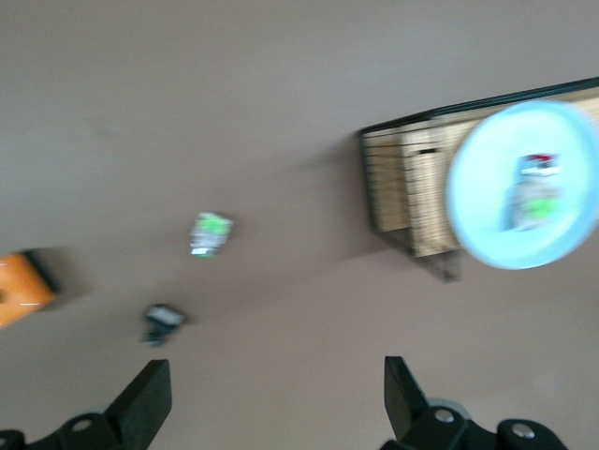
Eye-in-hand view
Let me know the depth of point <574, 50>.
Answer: 547 millimeters
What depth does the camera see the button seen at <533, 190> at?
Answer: 399 millimeters
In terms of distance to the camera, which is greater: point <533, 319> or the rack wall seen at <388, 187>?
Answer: point <533, 319>
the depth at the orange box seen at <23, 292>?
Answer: 471 millimeters
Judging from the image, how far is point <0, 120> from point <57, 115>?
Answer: 73 millimeters
